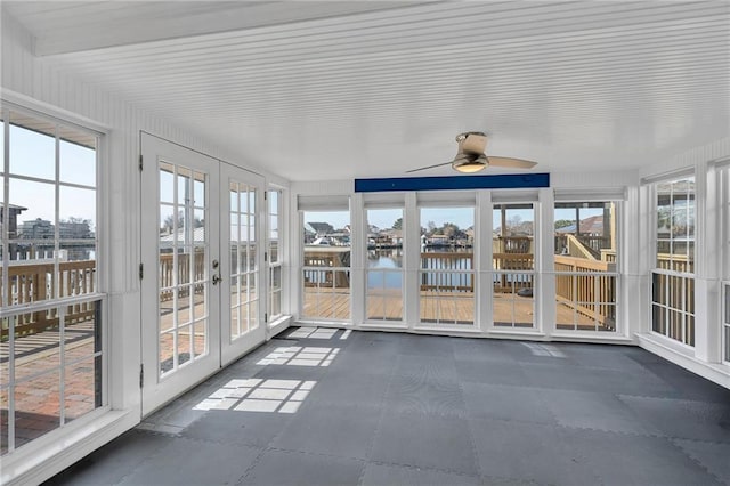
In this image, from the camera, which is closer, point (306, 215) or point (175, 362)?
point (175, 362)

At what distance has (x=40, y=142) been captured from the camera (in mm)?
1917

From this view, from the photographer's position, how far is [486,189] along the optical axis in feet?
15.0

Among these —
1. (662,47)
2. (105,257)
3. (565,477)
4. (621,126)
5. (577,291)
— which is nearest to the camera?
(662,47)

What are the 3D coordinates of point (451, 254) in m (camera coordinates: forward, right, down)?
(4.83, 1.24, 0.17)

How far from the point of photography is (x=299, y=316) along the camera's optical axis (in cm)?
519

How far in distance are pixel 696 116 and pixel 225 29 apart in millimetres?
3204

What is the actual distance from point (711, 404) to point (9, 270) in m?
4.92

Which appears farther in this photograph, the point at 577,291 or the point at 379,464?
the point at 577,291

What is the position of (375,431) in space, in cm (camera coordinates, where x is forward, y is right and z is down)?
(232, 8, 131)

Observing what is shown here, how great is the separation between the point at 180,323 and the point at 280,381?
3.36ft

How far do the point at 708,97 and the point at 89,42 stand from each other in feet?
11.6

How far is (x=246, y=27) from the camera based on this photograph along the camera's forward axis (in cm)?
143

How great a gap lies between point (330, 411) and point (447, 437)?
2.94ft

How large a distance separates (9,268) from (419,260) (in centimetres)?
409

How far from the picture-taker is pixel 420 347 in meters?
4.16

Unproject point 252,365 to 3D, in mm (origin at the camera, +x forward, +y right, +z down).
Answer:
(3504, -1177, 1284)

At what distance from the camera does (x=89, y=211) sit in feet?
7.20

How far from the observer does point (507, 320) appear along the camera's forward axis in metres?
4.67

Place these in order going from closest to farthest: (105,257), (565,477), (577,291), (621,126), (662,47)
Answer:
1. (662,47)
2. (565,477)
3. (105,257)
4. (621,126)
5. (577,291)

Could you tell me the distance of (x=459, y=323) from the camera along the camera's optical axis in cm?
479

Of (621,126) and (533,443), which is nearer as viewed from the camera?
(533,443)

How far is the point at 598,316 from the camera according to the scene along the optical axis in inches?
176
